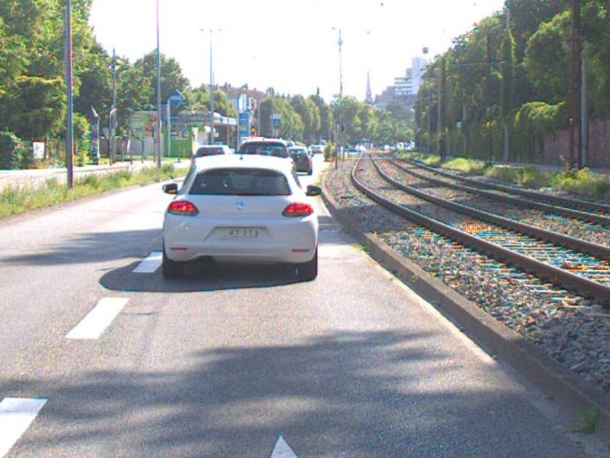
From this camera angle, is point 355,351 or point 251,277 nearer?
point 355,351

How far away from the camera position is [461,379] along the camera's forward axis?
30.6ft

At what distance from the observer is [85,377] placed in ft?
30.3

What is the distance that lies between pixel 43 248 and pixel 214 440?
1319cm

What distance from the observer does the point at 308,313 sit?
12.9m

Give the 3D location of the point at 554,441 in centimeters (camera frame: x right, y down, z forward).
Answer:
(125, 101, 752)

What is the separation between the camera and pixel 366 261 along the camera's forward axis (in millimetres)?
18526

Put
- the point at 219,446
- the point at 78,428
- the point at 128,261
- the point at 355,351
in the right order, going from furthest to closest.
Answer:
the point at 128,261 > the point at 355,351 > the point at 78,428 > the point at 219,446

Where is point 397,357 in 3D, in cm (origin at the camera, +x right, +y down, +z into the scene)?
(65, 85, 1037)

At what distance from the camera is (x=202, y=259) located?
16.5 meters

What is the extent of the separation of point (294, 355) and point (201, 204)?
585 centimetres

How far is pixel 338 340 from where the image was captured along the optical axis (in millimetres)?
11248

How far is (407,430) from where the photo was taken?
7.82 metres

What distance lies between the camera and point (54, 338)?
36.5ft

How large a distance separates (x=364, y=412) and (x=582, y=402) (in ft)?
4.10

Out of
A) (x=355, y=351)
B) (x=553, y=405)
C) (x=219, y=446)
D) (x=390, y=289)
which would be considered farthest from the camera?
(x=390, y=289)

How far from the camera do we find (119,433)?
7.67 meters

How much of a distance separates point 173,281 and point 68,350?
17.4 ft

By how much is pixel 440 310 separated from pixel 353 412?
4.81 meters

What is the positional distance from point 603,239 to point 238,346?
1009 cm

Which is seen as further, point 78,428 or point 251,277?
point 251,277

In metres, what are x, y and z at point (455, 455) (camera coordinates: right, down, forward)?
(0.72, 1.04, 7.20)

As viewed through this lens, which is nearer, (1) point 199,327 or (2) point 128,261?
(1) point 199,327
